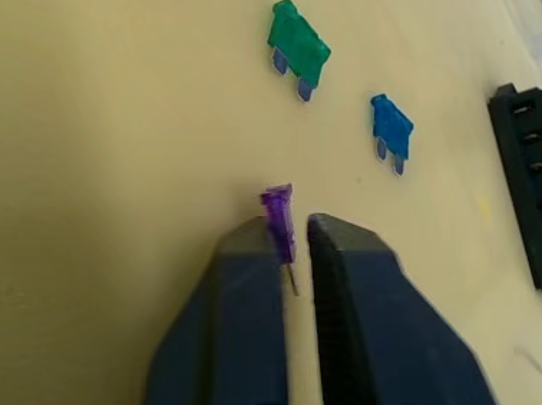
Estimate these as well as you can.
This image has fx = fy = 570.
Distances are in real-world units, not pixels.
The Euclidean distance from the point at (204, 150) to the point at (62, 52) measures 3 cm.
The camera is separated from the point at (62, 52) by 8 cm.
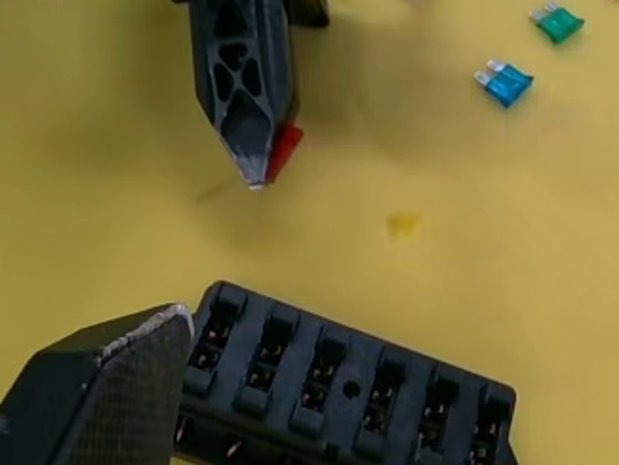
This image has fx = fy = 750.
The Euclidean distance from the point at (246, 267) to the point at (347, 12) measures 12 cm.
The camera is separated from the point at (545, 134) by 27 cm.
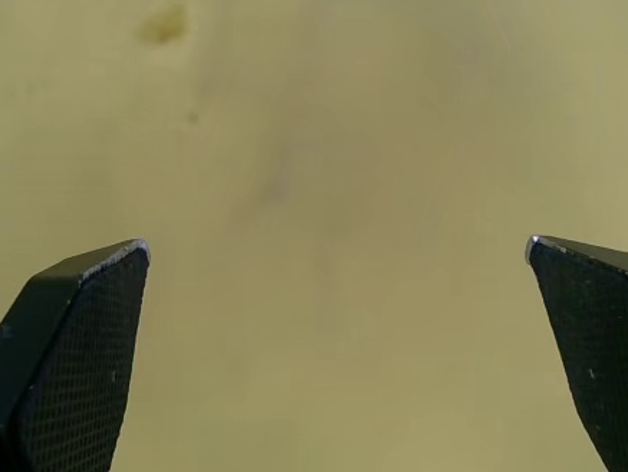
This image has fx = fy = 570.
The Euclidean distance from the point at (170, 78) to the point at (213, 22) measures 2 cm.
The camera is separated from the point at (170, 0) by 17 cm.
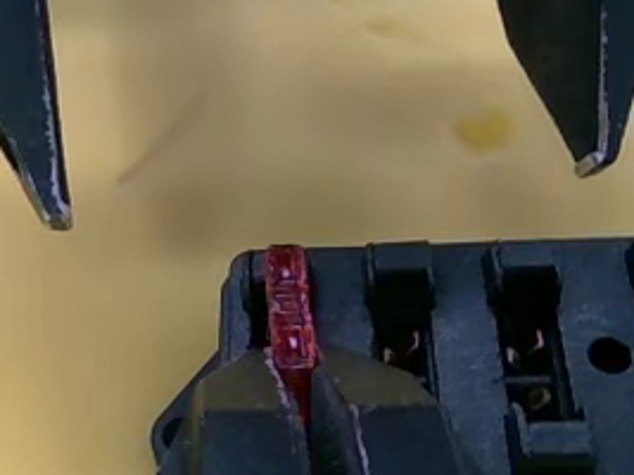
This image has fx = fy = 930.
The Euclidean distance from the point at (525, 274) to the point at (241, 324) measures 3 cm.
The camera is separated from the point at (34, 79) by 12 cm.
